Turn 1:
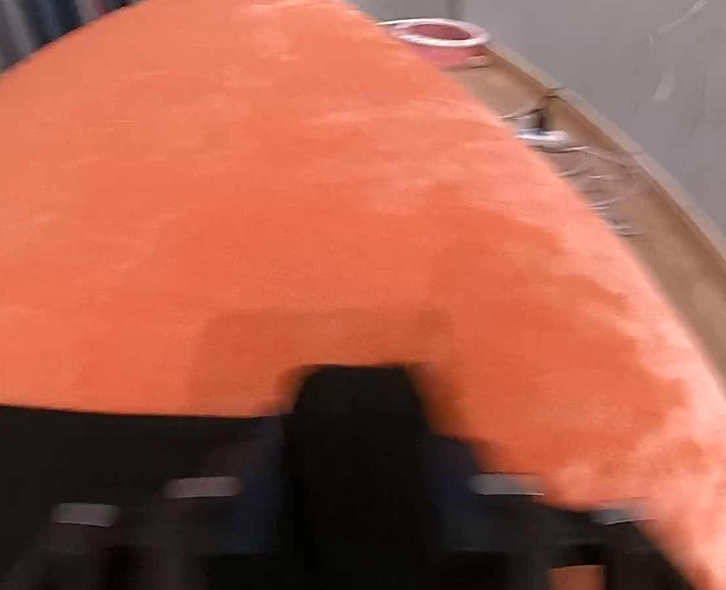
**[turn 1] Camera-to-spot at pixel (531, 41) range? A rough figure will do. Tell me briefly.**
About 107 centimeters.

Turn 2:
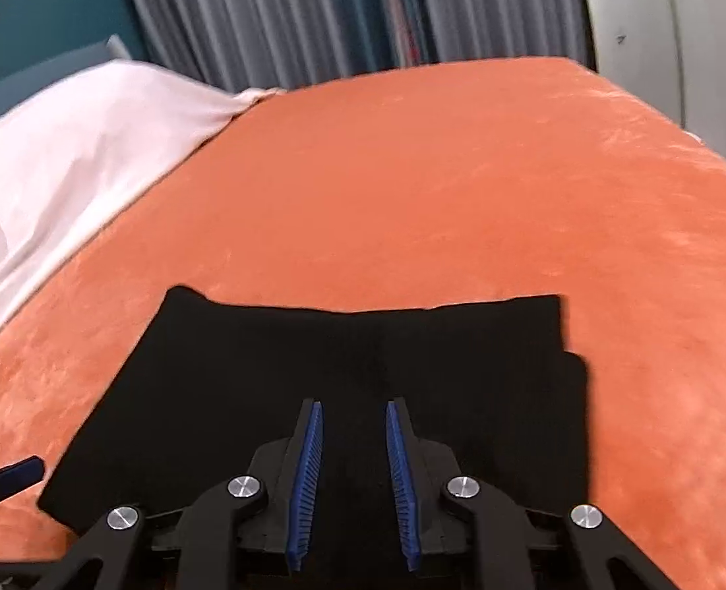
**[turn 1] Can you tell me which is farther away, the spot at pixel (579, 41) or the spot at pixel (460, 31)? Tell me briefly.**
The spot at pixel (460, 31) is further.

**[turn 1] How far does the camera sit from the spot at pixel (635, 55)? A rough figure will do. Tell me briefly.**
It's about 73 centimeters away.

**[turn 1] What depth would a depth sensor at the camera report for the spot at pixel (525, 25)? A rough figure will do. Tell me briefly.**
106 centimeters from the camera.

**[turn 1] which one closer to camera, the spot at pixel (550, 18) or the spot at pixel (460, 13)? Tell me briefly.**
I'd say the spot at pixel (550, 18).

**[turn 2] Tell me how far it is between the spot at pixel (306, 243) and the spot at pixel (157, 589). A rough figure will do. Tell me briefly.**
I get 37 centimeters.

